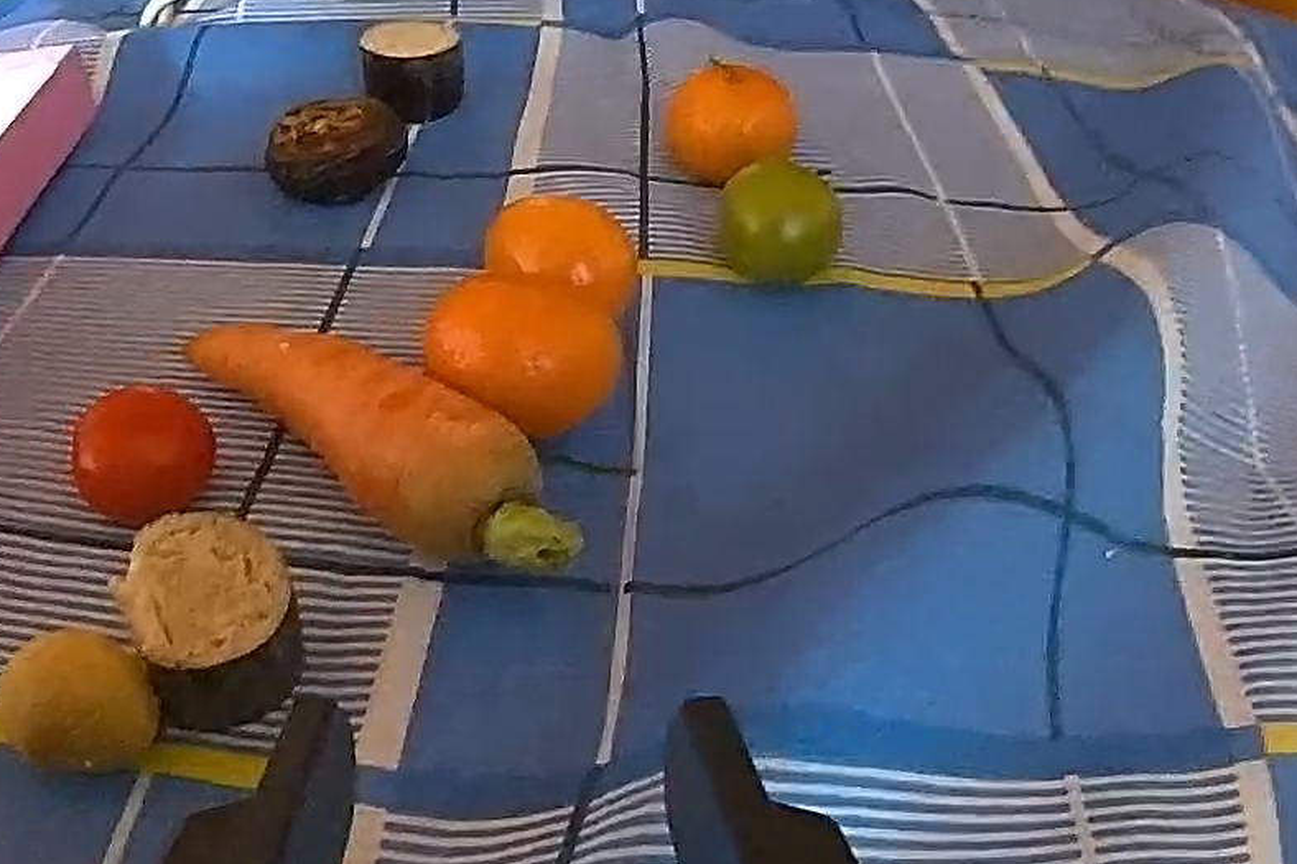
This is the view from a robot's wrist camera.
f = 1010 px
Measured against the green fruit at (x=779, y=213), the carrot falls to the left in the image.
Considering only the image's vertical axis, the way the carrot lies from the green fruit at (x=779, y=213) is down.
